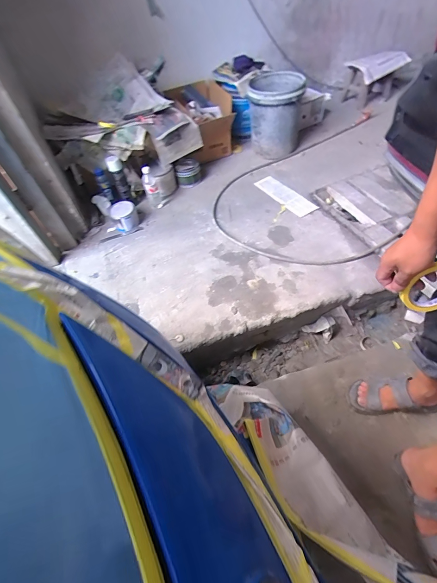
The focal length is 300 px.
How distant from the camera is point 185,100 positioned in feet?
6.922

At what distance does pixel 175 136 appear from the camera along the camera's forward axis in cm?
167.3

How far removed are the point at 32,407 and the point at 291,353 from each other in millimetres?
1119

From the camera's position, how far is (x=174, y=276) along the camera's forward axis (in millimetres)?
1366

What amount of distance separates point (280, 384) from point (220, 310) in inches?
15.16

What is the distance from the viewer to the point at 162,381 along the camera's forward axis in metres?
0.408

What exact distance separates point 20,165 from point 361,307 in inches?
60.93

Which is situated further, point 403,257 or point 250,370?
point 250,370

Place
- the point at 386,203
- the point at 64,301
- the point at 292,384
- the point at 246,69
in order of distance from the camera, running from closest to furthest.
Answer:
the point at 64,301
the point at 292,384
the point at 386,203
the point at 246,69

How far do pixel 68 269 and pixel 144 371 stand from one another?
1.233 meters

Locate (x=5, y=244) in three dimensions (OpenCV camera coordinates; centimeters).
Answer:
(-35.7, -7.9, 49.8)

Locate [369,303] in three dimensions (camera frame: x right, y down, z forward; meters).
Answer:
(0.669, 0.054, 1.316)

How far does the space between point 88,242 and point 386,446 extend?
5.176 feet

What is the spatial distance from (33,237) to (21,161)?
323mm

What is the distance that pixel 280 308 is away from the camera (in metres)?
1.199

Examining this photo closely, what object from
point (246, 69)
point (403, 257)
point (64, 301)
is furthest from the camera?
point (246, 69)

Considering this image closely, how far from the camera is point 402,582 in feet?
1.308

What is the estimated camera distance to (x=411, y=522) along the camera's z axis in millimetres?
721

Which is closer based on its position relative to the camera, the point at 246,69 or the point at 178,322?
the point at 178,322

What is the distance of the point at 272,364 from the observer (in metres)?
1.260

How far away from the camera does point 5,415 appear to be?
0.271m

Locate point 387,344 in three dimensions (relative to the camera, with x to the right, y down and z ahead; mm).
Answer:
(593, 186, 1042)

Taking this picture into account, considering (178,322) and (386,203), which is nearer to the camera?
(178,322)
